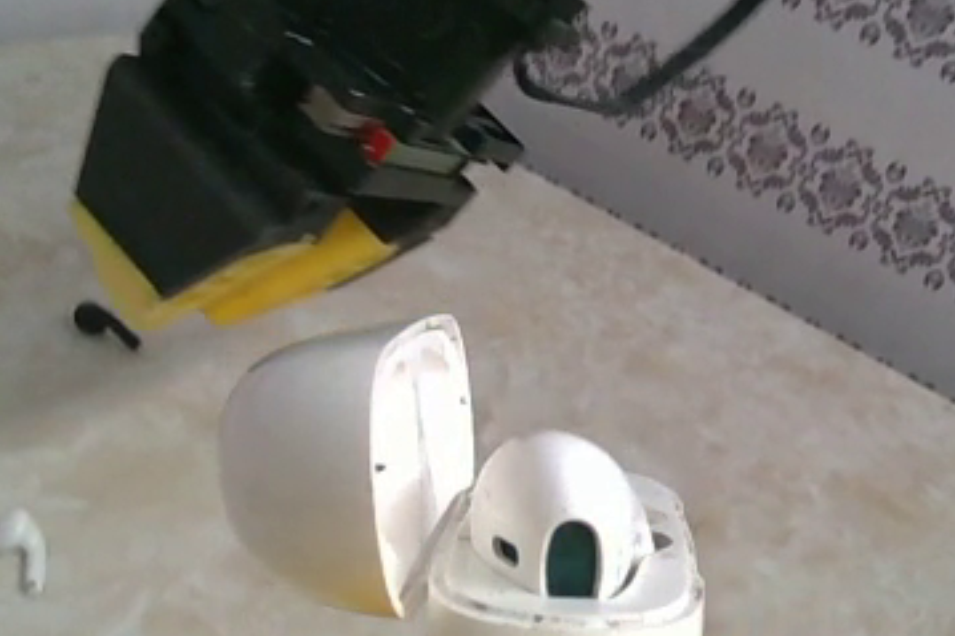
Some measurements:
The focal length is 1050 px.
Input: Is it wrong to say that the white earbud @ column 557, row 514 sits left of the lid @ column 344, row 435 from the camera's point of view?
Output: yes
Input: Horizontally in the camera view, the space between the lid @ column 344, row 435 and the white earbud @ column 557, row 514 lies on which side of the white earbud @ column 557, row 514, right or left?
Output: left
